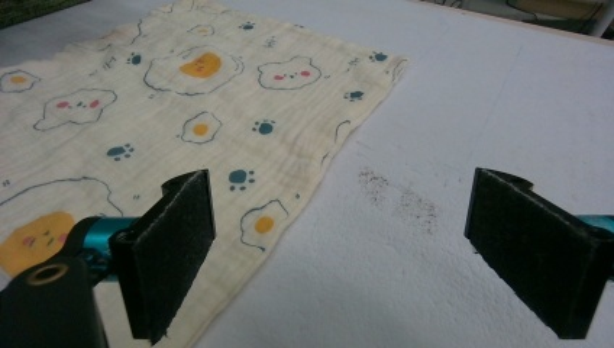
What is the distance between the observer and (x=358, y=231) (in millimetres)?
160

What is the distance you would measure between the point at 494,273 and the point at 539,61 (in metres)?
0.232

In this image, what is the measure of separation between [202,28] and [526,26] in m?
0.343

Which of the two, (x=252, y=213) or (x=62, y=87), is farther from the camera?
(x=62, y=87)

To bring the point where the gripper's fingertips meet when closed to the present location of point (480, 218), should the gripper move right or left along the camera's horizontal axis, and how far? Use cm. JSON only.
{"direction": "right", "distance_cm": 4.2}

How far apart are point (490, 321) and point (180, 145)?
0.633 feet

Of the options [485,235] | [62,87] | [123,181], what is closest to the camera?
[485,235]

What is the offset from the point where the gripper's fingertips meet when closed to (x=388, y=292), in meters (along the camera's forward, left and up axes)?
(0.026, -0.027, -0.046)

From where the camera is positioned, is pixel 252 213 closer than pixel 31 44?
Yes

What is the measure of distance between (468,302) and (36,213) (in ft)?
0.725

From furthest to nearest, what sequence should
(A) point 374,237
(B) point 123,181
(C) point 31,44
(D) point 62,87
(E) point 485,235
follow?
(C) point 31,44, (D) point 62,87, (B) point 123,181, (A) point 374,237, (E) point 485,235

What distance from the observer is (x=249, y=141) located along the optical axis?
0.681 feet

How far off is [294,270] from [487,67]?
24.6 centimetres

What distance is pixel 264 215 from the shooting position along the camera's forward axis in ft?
0.548

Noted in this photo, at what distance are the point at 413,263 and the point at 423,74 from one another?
0.580 feet

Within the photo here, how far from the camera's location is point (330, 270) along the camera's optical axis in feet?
0.478

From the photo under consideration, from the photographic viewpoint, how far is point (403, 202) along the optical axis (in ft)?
0.564

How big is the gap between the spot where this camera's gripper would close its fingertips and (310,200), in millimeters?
62

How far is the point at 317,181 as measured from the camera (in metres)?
0.183

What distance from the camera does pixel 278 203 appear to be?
172 millimetres

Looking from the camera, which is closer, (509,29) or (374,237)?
(374,237)

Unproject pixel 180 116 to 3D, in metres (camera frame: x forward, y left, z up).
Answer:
(0.226, 0.091, 0.041)

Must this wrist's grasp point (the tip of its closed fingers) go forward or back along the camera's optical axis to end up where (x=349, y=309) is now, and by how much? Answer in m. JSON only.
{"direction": "forward", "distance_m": 0.021}

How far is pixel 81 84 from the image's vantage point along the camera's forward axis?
10.18 inches

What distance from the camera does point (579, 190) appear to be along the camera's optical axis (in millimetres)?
177

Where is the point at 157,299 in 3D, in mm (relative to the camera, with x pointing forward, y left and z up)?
(68, 33, -27)

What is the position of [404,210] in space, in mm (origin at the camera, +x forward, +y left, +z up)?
(168, -52, -20)
